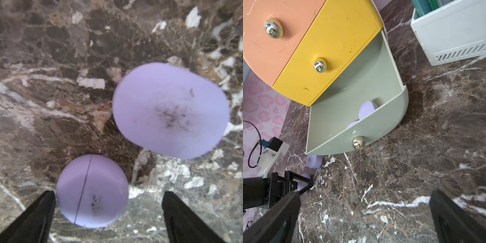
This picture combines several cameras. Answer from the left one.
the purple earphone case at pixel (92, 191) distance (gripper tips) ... 1.7 cm
